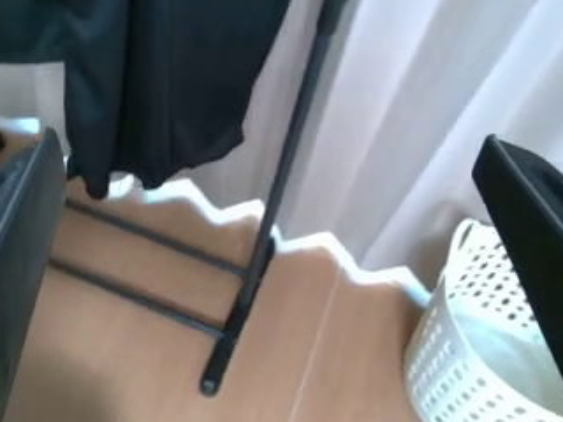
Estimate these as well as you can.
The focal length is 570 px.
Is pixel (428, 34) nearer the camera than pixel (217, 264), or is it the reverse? pixel (428, 34)
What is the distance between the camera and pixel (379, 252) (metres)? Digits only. 1.31
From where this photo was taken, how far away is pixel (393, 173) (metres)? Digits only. 1.12
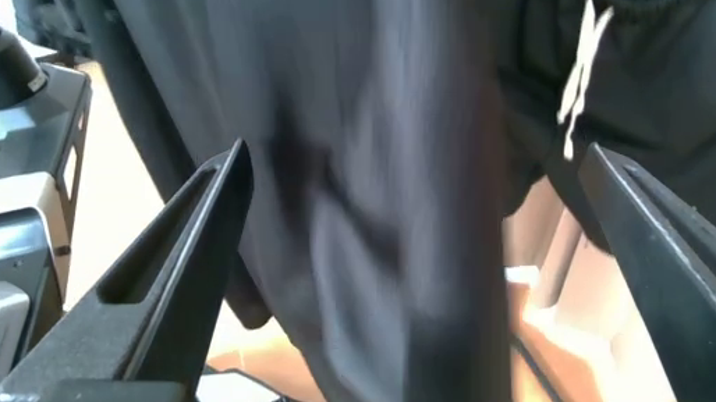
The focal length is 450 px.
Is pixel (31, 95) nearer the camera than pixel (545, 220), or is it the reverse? pixel (31, 95)
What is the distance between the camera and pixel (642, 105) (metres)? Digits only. 0.42
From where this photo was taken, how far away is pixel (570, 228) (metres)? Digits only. 0.84
